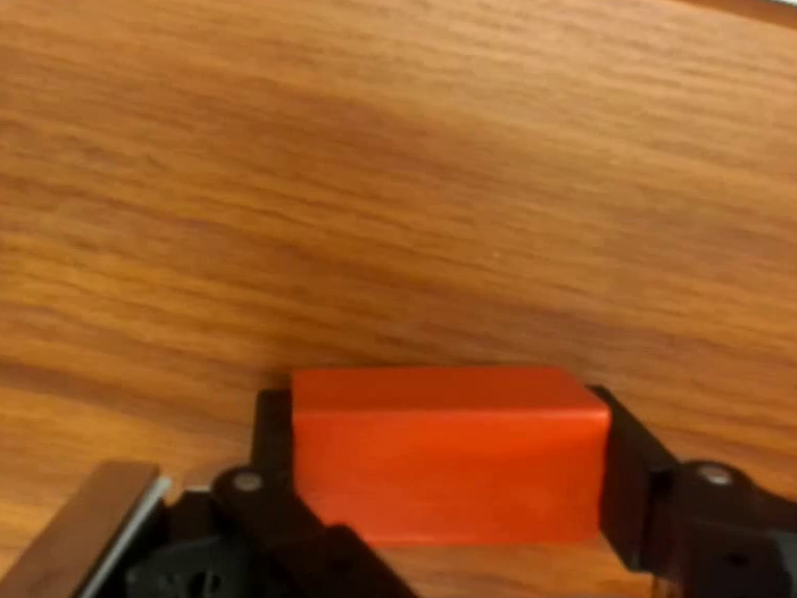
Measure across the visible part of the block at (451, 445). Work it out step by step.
Actual size ≈ 3.6 cm
Opposite edges: (450, 367), (453, 544)
Size in the image = √((453 - 450)² + (544 - 367)²) = 177 px
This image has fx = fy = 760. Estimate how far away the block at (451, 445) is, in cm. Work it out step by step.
Distance from the camera = focal length · actual size / size in the image = 760 · 3.6 / 177 = 15.5 cm
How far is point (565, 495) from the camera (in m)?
0.146
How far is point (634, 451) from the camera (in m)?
0.135
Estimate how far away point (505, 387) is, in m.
0.154
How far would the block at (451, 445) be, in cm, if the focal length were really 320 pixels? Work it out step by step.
Distance from the camera = focal length · actual size / size in the image = 320 · 3.6 / 177 = 6.5 cm
